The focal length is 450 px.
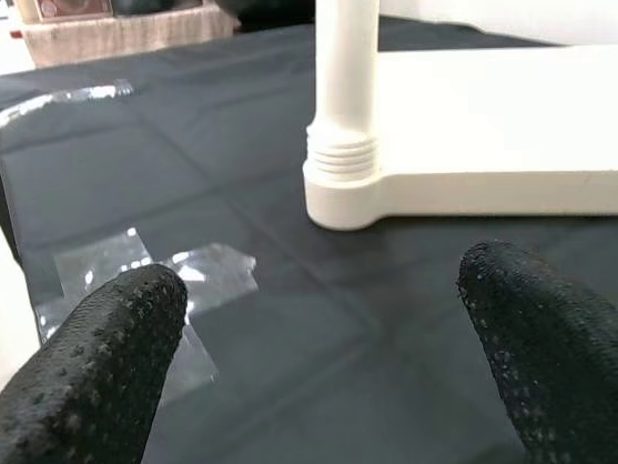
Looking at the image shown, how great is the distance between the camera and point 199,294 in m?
0.25

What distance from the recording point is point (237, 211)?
1.056 ft

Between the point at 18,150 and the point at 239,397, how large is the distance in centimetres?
36.0

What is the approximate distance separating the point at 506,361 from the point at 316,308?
162 mm

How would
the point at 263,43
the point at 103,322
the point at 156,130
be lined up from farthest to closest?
1. the point at 263,43
2. the point at 156,130
3. the point at 103,322

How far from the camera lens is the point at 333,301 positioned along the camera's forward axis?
245 millimetres

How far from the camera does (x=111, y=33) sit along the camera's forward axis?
44.02 inches

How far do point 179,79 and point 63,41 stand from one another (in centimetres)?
68.2

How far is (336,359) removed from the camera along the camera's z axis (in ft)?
0.70

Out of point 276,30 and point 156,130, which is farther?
point 276,30

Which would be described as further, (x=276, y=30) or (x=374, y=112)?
(x=276, y=30)

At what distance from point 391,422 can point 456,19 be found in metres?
0.89

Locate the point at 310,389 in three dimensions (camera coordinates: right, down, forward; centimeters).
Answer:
(0.1, 6.9, 19.9)

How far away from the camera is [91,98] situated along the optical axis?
537 mm

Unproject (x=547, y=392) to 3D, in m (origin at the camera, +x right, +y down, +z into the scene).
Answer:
(0.038, 0.025, 0.072)

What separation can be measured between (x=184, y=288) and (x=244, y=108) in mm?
429

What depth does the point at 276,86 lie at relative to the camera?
57.4cm

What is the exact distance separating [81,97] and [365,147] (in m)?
0.42

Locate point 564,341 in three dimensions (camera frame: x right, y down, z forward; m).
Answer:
(0.038, 0.016, 0.068)

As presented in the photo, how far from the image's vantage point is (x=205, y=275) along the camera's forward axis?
26.3cm

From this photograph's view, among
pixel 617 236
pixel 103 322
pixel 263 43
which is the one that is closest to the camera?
pixel 103 322

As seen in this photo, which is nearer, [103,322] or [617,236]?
[103,322]

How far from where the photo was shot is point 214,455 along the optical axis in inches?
6.84
